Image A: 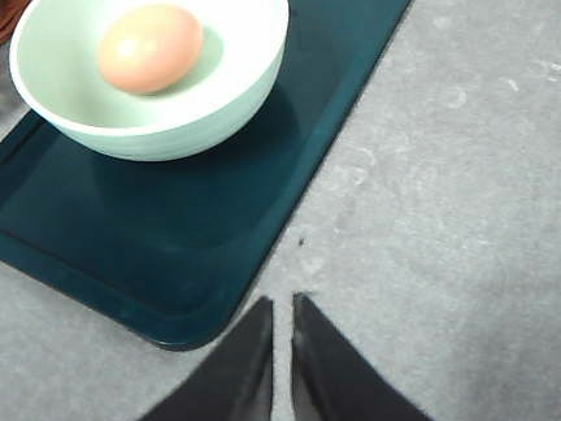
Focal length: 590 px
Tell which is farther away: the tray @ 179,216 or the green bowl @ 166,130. The tray.
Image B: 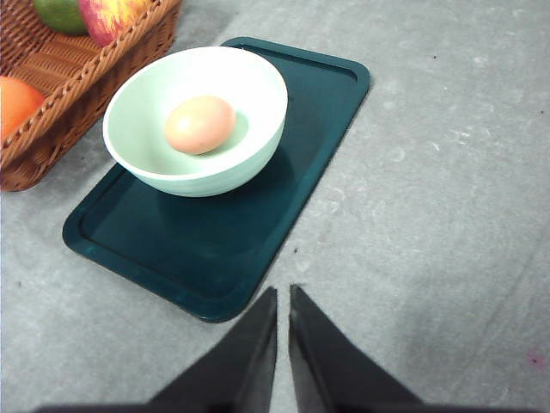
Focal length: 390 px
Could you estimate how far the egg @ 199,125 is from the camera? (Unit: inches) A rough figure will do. Roughly 12 inches.
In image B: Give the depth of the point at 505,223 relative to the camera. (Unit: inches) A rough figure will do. Roughly 11 inches.
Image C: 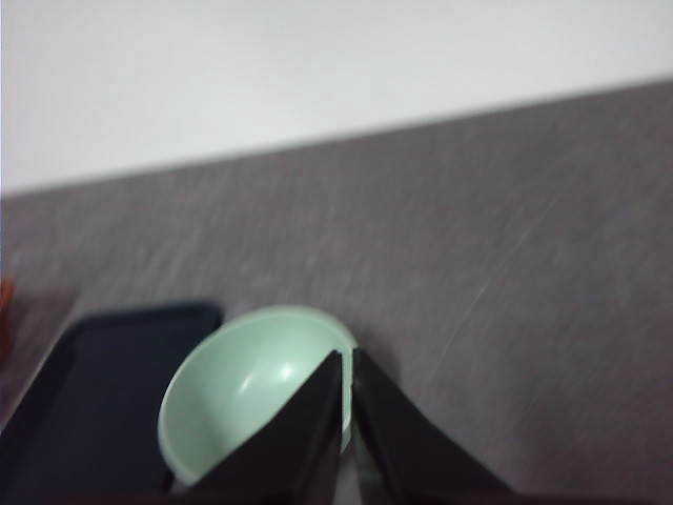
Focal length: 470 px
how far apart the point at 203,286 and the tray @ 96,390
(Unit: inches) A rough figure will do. Roughly 5 inches.
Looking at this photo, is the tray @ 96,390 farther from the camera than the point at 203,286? No.
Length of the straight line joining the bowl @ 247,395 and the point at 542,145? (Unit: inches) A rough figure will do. Roughly 17 inches.
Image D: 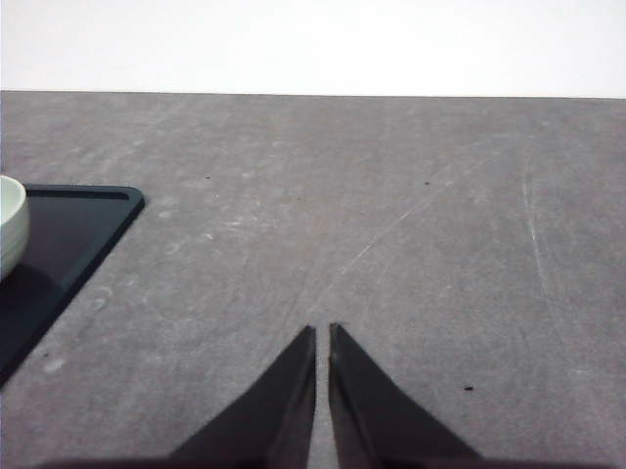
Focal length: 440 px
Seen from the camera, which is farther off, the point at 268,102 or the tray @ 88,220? The point at 268,102.
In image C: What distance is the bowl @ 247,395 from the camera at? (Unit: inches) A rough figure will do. Roughly 15 inches.
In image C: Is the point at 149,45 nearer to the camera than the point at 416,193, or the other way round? The point at 416,193.
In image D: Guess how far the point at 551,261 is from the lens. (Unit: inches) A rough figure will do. Roughly 13 inches.
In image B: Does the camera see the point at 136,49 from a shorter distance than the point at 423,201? No.
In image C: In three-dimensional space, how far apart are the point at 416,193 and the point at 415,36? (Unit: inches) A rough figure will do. Roughly 9 inches.
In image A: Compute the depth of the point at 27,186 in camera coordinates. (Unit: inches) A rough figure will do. Roughly 12 inches.
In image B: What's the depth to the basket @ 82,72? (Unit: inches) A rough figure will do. Roughly 12 inches.
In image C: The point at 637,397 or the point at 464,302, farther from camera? The point at 464,302.
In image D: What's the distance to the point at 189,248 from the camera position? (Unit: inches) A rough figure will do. Roughly 14 inches.
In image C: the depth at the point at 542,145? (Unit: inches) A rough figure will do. Roughly 23 inches.
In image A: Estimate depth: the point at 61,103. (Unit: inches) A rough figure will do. Roughly 11 inches.
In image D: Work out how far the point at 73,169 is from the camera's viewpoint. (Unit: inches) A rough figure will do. Roughly 19 inches.
